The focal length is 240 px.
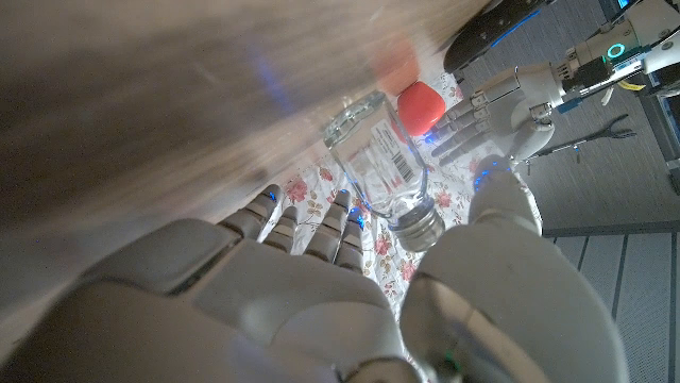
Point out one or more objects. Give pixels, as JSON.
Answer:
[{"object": "salt shaker", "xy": [378, 162]}]

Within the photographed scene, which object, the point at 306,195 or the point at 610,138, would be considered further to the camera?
the point at 610,138

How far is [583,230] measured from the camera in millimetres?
1826

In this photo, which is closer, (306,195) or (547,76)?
(547,76)

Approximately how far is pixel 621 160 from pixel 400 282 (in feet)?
5.83

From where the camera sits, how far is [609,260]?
5.191ft

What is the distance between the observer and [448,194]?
2.880 feet

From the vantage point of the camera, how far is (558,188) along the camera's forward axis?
71.21 inches

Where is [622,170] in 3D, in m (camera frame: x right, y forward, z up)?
(1.762, 1.497, 0.170)

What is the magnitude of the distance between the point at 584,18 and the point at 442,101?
1664 mm

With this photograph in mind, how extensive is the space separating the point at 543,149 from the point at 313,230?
192.4 cm

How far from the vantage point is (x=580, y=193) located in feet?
5.64

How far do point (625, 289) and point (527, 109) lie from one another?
1.85 m

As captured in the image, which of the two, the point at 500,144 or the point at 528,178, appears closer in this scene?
the point at 500,144

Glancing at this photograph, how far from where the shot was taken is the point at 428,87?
0.30 meters

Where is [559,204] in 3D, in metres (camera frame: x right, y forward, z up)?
(1.699, 1.865, -0.036)

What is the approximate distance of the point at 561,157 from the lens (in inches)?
66.13

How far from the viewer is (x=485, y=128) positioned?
0.41m
